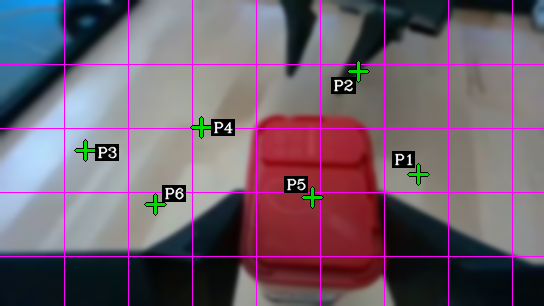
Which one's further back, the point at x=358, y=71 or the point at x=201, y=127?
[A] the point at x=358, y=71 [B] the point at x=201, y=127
B
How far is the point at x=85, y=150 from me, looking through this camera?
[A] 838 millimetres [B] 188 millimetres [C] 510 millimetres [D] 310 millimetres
D
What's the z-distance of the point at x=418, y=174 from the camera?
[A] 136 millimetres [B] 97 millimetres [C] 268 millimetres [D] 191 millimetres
C
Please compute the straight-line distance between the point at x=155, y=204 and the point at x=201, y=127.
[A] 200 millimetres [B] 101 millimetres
B
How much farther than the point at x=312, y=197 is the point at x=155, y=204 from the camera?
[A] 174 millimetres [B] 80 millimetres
A
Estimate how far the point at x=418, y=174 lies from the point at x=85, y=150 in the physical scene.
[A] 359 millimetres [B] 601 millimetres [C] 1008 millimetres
A
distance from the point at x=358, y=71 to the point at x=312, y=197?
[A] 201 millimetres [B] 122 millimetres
A
